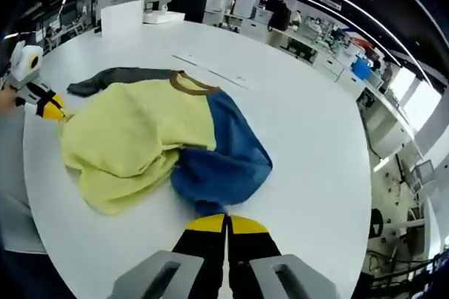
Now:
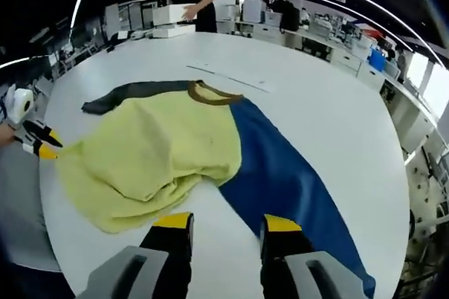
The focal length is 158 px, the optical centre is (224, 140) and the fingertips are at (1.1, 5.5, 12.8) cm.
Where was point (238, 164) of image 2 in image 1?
[213, 146]
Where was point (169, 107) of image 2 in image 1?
[153, 94]
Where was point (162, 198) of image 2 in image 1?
[152, 172]
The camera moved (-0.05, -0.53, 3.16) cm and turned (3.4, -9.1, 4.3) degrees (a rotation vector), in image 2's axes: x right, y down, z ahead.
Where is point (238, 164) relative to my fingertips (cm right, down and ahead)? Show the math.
Match in image 1: (213, 146)
Lens distortion: small
Without the rotation = (213, 146) rotated by (-3.4, 9.1, -4.3) degrees = (239, 155)
Shift in y = 155 - 164 = -9 px, too small to triangulate
Depth ~ 20.7 cm
Right of the camera = (x - centre x) * depth / focal length = (238 - 224) * 20.7 / 158 = 1.8 cm
Down from the camera = (y - centre y) * depth / focal length = (164 - 140) * 20.7 / 158 = 3.1 cm
From the fingertips = (right, down, depth) - fingertips = (1.8, 3.1, 20.7) - (1.1, 5.5, 12.8) = (0.7, -2.4, 7.9) cm
Between the fingers? no
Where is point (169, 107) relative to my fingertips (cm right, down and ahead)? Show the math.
Match in image 1: (153, 94)
Lens distortion: too large to triangulate
Depth ~ 30.7 cm
Right of the camera ~ -11.3 cm
Down from the camera ~ -6.9 cm
From the fingertips = (right, down, depth) - fingertips = (-11.3, -6.9, 30.7) - (1.1, 5.5, 12.8) = (-12.4, -12.4, 17.9) cm
Between the fingers? no
